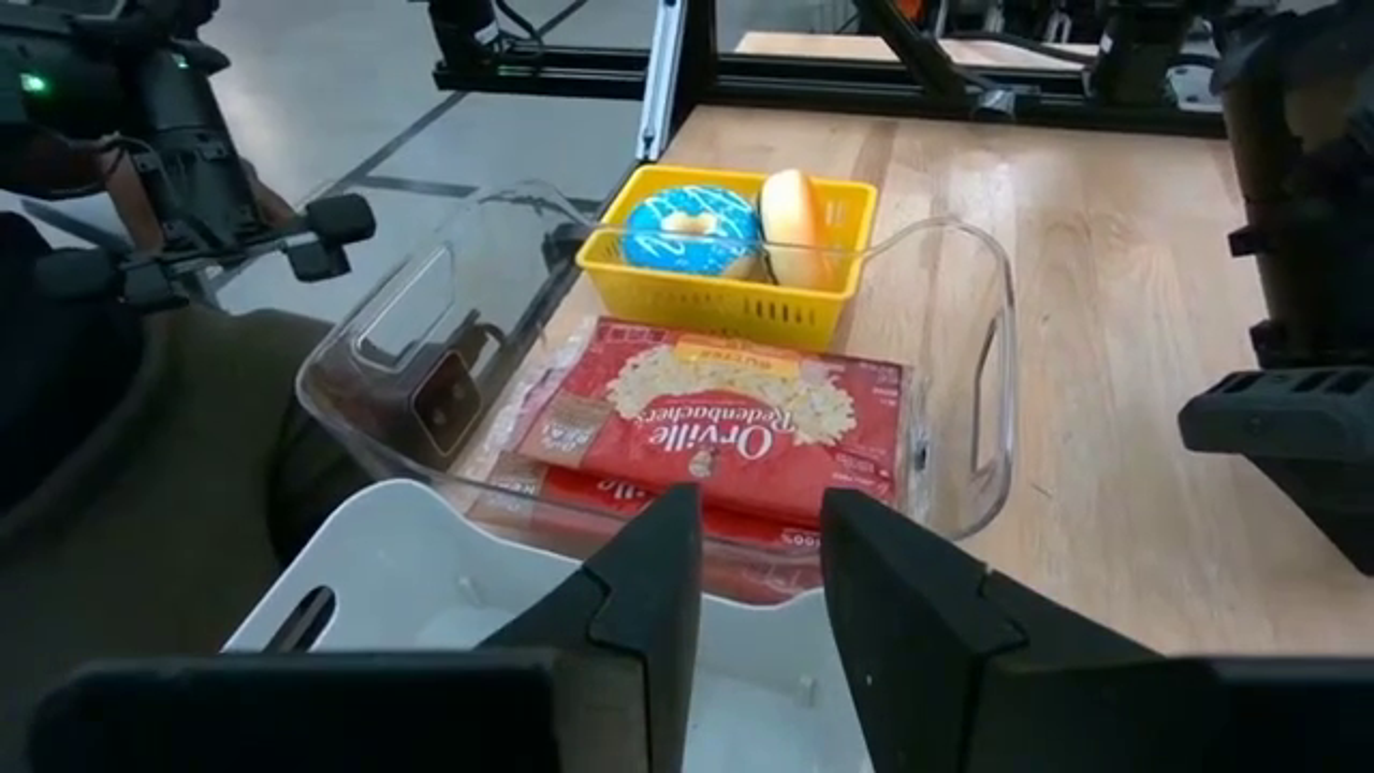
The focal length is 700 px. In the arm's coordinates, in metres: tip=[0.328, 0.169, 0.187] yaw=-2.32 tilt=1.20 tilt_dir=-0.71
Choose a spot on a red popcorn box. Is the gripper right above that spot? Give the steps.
Red popcorn box: at (720, 419)
Going straight down, the gripper lands: below the image
Gap right in the image ≈ -0.012 m
Gap up in the image ≈ 0.149 m
Image right, in the arm's axes = (cos(yaw), sin(yaw)) = (cos(-2.32), sin(-2.32)) = (-0.681, -0.732)
Image up, in the arm's axes = (-sin(yaw), cos(yaw)) = (0.732, -0.681)
Move = gap right × image right + gap up × image up = -0.012 × (-0.681, -0.732) + 0.149 × (0.732, -0.681) = (0.117, -0.093) m
Target = tip + move = (0.328, 0.169) + (0.117, -0.093) = (0.445, 0.076) m
Length of the move = √(0.117² + (-0.093)²) = 0.149 m
Lined up (within 0.02 m)? 0.149 ≥ 0.02, so no
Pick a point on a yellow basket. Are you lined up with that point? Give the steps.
Yellow basket: at (720, 303)
Going straight down, the gripper lands: below the image
Gap right in the image ≈ -0.009 m
Gap up in the image ≈ 0.237 m
Image right, in the arm's axes = (cos(yaw), sin(yaw)) = (cos(-2.32), sin(-2.32)) = (-0.681, -0.732)
Image up, in the arm's axes = (-sin(yaw), cos(yaw)) = (0.732, -0.681)
Move = gap right × image right + gap up × image up = -0.009 × (-0.681, -0.732) + 0.237 × (0.732, -0.681) = (0.180, -0.155) m
Target = tip + move = (0.328, 0.169) + (0.180, -0.155) = (0.508, 0.014) m
Length of the move = √(0.180² + (-0.155)²) = 0.238 m
Lined up (within 0.02 m)? 0.238 ≥ 0.02, so no
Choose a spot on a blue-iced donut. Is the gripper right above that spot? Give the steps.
Blue-iced donut: at (685, 232)
Going straight down, the gripper lands: below the image
Gap right in the image ≈ -0.024 m
Gap up in the image ≈ 0.266 m
Image right, in the arm's axes = (cos(yaw), sin(yaw)) = (cos(-2.32), sin(-2.32)) = (-0.681, -0.732)
Image up, in the arm's axes = (-sin(yaw), cos(yaw)) = (0.732, -0.681)
Move = gap right × image right + gap up × image up = -0.024 × (-0.681, -0.732) + 0.266 × (0.732, -0.681) = (0.211, -0.164) m
Target = tip + move = (0.328, 0.169) + (0.211, -0.164) = (0.539, 0.005) m
Length of the move = √(0.211² + (-0.164)²) = 0.267 m
Lined up (within 0.02 m)? 0.267 ≥ 0.02, so no
